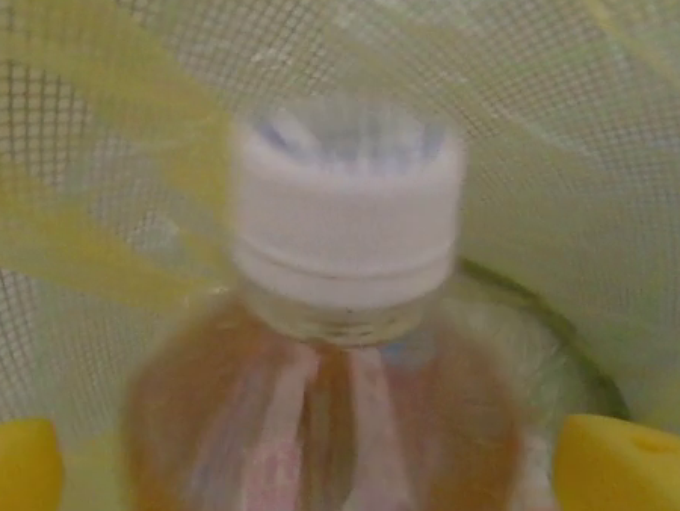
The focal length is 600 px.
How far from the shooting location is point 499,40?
0.14m

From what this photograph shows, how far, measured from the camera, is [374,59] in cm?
14.1

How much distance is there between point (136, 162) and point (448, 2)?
0.08m

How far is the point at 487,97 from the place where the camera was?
6.15 inches

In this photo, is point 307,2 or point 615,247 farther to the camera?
point 615,247

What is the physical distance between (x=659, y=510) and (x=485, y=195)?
15.5cm

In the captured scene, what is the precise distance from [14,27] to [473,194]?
0.16 meters

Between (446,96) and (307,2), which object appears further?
(446,96)

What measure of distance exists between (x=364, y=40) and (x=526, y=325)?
0.714 ft

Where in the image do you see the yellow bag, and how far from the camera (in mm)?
(673,86), 132 mm

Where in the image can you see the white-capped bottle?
[340, 313]

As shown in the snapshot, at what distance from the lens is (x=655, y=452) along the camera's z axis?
0.260 feet

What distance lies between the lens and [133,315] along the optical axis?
0.19 m

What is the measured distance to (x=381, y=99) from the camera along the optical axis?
15.5cm

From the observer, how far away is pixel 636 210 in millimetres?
179

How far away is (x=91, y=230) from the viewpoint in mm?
144

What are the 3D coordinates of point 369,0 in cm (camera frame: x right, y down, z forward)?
(0.6, -5.5, 12.5)

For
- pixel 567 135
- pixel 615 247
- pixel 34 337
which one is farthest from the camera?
pixel 615 247

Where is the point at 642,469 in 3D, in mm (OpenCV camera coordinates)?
(36, 26, 75)
